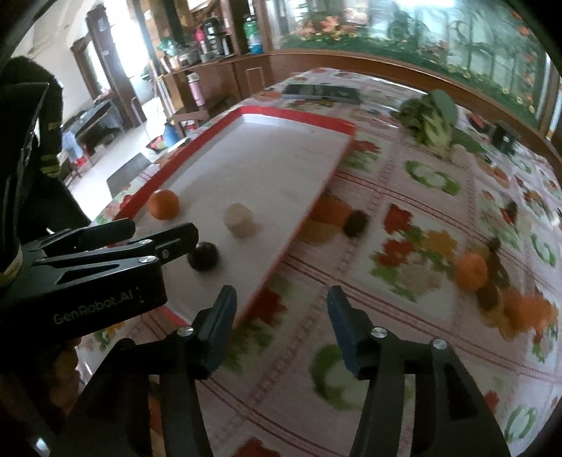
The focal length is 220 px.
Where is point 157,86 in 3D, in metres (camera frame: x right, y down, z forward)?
(-1.144, -1.393, 1.437)

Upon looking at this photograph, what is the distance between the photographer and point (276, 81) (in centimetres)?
118.0

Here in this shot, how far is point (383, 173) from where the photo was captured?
22.9 centimetres

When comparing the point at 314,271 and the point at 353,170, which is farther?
the point at 353,170

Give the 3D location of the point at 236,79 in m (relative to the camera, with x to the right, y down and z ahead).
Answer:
(-0.280, -1.017, 1.140)

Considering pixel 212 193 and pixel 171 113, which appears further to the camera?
pixel 171 113

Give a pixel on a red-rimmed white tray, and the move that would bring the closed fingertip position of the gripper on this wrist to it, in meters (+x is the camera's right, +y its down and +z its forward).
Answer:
[292, 114], offset (0.018, -0.216, 0.159)

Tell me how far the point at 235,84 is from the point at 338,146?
131.2cm

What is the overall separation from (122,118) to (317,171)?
3995mm

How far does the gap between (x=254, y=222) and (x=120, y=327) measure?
17.7 cm

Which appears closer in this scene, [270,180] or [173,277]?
[173,277]

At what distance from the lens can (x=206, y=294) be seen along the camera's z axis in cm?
17.1

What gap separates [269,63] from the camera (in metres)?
1.072

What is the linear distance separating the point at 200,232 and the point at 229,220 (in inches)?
1.89

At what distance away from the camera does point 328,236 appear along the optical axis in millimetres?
192

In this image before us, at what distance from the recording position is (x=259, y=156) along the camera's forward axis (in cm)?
26.9

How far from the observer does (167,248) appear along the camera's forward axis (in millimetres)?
106

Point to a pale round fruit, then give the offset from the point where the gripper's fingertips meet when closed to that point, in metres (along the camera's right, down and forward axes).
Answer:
(240, 220), offset (-0.034, -0.048, 0.049)

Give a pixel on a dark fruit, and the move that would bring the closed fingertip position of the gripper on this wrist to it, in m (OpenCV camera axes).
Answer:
(203,257), offset (-0.065, -0.018, 0.043)

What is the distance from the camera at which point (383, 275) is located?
6.44 inches
